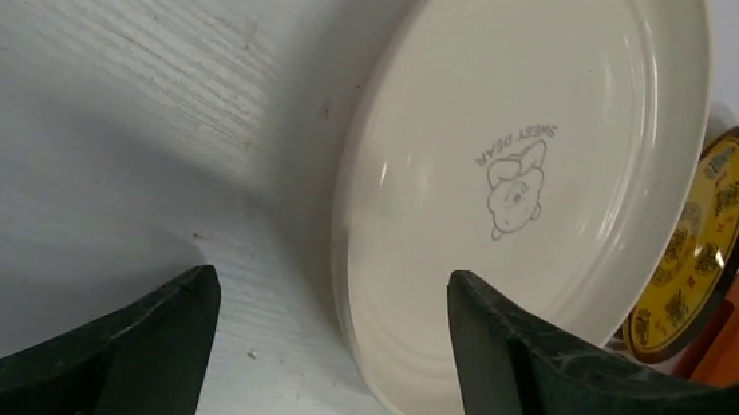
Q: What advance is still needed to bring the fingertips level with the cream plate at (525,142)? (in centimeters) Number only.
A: 7
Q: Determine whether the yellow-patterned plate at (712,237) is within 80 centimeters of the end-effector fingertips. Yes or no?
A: yes
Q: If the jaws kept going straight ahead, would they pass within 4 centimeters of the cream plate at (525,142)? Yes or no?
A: no
